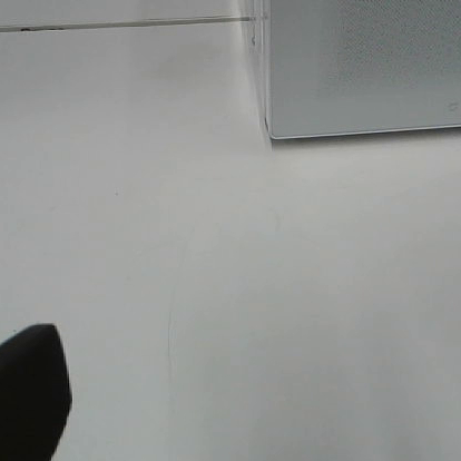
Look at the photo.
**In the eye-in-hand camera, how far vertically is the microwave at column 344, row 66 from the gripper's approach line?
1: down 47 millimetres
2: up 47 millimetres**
2

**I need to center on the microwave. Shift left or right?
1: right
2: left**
1

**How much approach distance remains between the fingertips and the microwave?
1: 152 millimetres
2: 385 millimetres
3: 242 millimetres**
2

